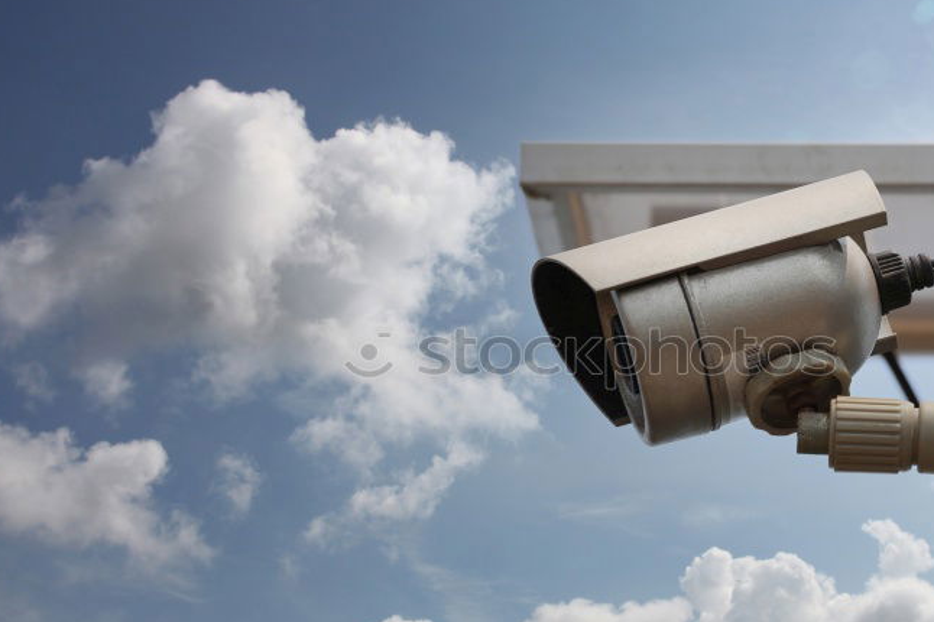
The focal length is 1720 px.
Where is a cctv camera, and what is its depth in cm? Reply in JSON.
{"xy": [722, 311], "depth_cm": 81.5}
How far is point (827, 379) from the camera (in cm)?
82.5
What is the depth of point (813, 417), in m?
0.811
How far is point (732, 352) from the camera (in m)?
0.823
